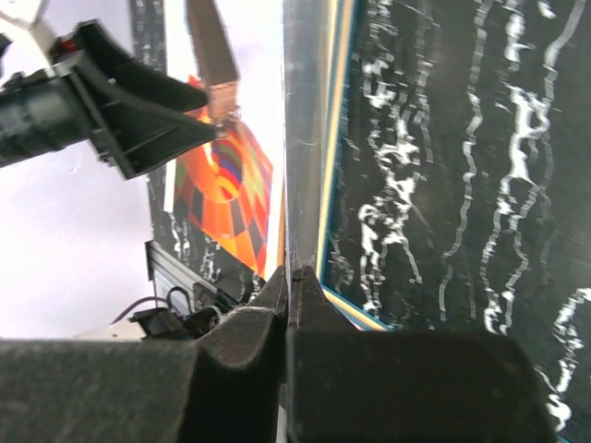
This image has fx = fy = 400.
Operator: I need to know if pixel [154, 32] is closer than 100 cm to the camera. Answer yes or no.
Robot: yes
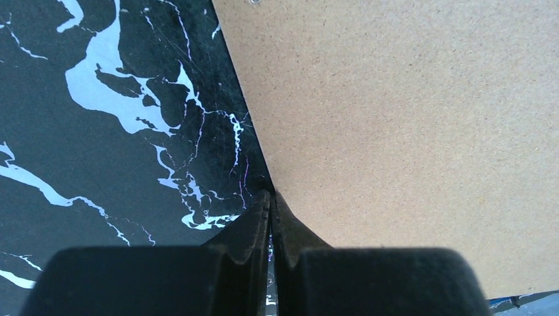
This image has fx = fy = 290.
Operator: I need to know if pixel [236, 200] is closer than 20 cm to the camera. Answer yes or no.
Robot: yes
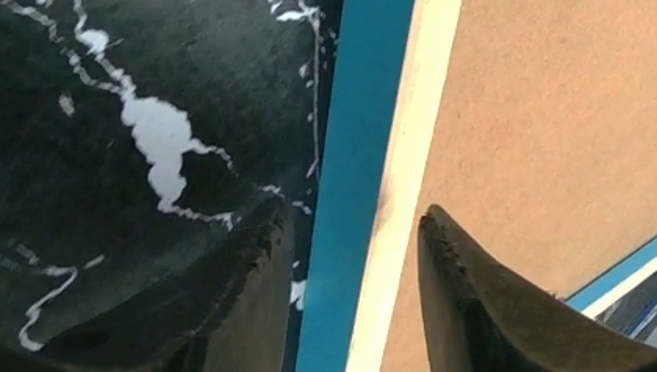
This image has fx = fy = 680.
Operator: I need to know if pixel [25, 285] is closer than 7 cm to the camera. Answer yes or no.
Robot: no
